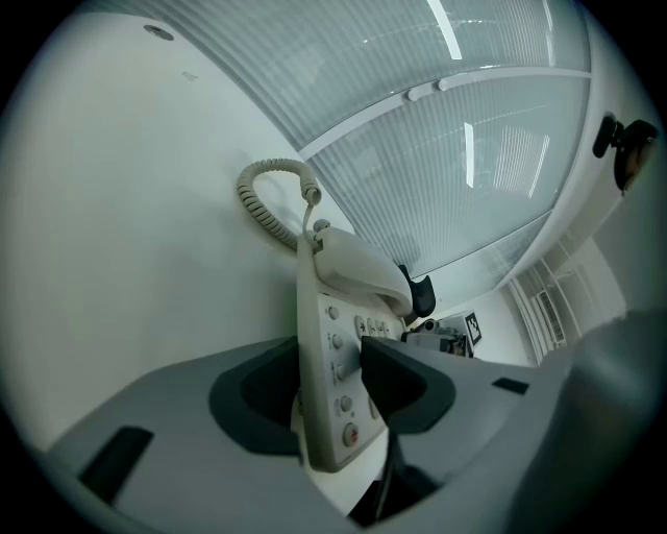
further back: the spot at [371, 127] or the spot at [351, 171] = The spot at [351, 171].
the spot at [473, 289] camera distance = 1649mm.
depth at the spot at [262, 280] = 125mm.
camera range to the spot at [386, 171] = 443mm.
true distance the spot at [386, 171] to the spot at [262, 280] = 498mm.
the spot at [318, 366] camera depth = 78mm.
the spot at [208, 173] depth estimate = 106mm.
